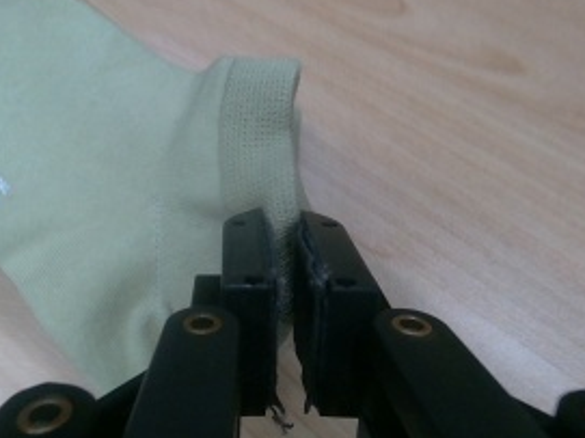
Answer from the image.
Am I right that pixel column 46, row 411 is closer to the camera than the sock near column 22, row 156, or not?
yes
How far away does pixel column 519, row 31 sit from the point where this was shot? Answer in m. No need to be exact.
about 0.20 m
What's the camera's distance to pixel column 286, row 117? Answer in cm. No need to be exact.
about 13 cm
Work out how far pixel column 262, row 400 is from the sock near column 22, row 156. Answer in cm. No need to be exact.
about 13 cm
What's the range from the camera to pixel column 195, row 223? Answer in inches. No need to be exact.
about 5 in
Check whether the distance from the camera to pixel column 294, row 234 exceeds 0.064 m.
yes
